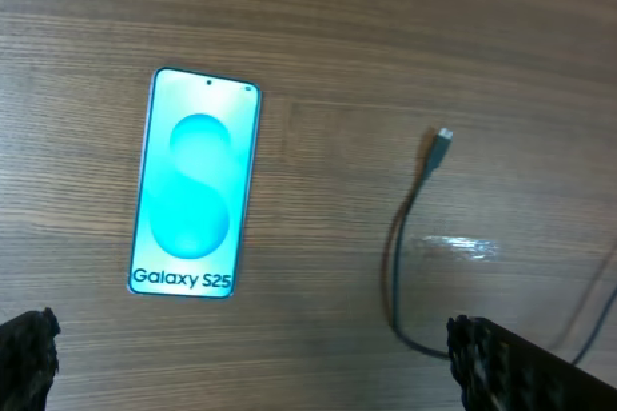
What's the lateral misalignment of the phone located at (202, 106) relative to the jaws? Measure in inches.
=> 1.5 in to the left
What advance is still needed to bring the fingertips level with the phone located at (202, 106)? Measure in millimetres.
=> around 200 mm
